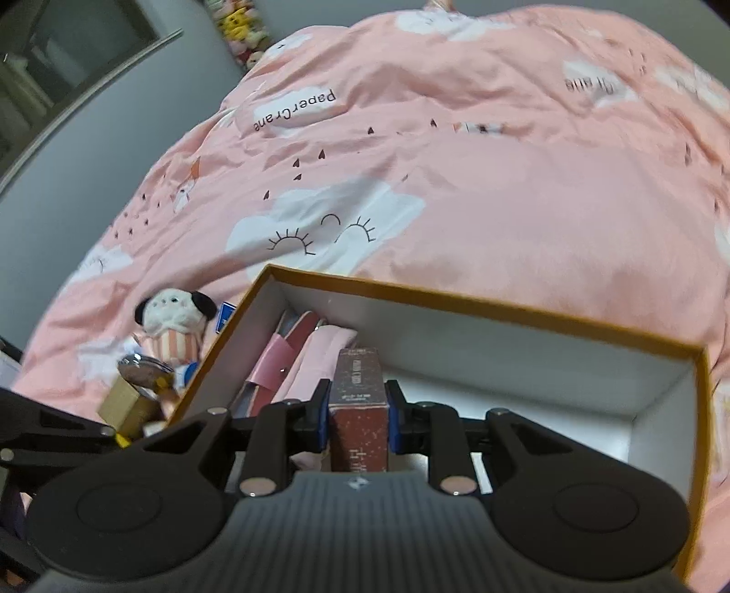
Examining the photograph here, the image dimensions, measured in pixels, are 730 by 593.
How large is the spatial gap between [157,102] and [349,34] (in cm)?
146.4

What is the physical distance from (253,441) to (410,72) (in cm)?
58.4

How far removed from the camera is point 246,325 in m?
0.232

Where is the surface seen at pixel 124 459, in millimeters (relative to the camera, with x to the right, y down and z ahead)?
(-51, 33, 56)

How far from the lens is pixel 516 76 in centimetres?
41.6

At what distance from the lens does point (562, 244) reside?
225 millimetres

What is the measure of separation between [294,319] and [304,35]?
1011 millimetres

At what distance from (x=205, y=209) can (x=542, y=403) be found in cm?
55.6

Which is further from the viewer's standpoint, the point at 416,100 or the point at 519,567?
the point at 416,100

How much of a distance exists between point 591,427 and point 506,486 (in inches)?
9.18

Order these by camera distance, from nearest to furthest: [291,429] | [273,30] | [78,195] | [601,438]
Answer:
[291,429]
[601,438]
[78,195]
[273,30]

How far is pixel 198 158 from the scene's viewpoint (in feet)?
1.923

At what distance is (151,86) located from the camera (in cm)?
129.1

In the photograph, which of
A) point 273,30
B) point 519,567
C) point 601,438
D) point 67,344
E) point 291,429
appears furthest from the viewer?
point 273,30

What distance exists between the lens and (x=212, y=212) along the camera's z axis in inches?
18.99

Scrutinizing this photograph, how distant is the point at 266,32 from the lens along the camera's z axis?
62.31 inches

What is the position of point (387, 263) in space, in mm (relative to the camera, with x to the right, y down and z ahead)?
(26, -42, 319)

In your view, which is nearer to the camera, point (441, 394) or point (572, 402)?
point (572, 402)

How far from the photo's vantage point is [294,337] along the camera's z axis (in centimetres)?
25.1

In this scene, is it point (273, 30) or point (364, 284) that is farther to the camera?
point (273, 30)

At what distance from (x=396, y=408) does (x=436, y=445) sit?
0.097 ft

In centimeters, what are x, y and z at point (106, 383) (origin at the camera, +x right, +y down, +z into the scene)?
(-36.3, 10.9, 38.6)

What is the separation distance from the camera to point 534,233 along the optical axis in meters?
0.243
